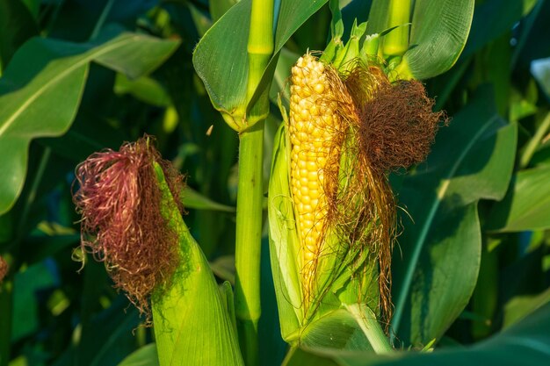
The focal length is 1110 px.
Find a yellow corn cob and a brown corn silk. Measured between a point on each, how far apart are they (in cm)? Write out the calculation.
Yellow corn cob: at (310, 155), depth: about 82.6 cm
Brown corn silk: at (351, 164), depth: about 82.7 cm
Difference across the image: about 3.2 cm
Depth difference = 82.7 - 82.6 = 0.1 cm
Total distance = sqrt(difference across the image^2 + depth difference^2) = sqrt(3.2^2 + 0.1^2) = 3.2 cm
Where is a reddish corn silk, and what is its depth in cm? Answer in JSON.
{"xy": [129, 218], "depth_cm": 80.4}
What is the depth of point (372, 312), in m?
0.851
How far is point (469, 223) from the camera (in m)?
1.164
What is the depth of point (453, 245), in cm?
116.9
